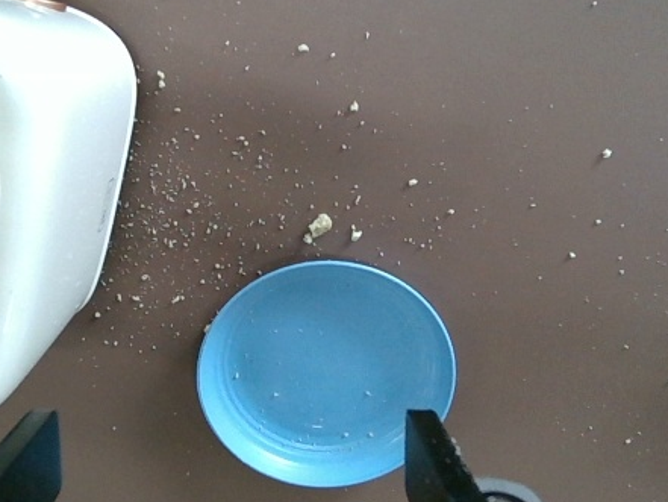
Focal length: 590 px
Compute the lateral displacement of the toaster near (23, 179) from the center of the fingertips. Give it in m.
0.103 meters left

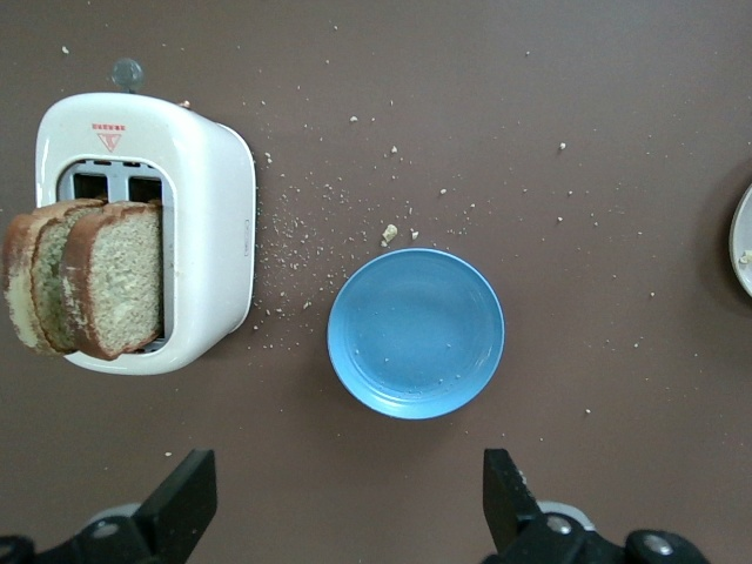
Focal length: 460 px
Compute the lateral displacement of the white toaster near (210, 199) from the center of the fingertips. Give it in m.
0.125 meters left

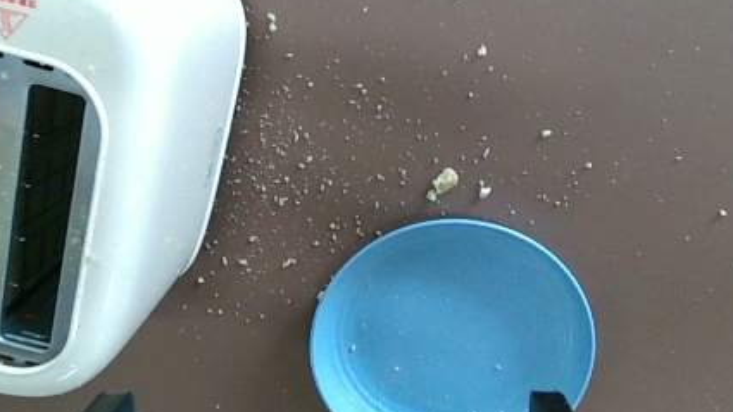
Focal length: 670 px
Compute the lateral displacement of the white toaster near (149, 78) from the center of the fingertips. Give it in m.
0.087 meters left

